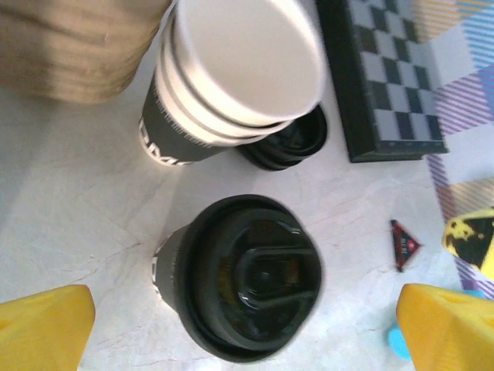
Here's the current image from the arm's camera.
From this photo, how wide is the cup near x=237, y=272 in centimeters? Just the number.
7.9
If you stretched a string from the cup near x=237, y=272 straight to the round black lid near x=258, y=277, how long would it be in centimeters? Just the number.
1.4
Please report the distance between the lens and the cup near x=237, y=272. [centimeters] Just the number.
14.9
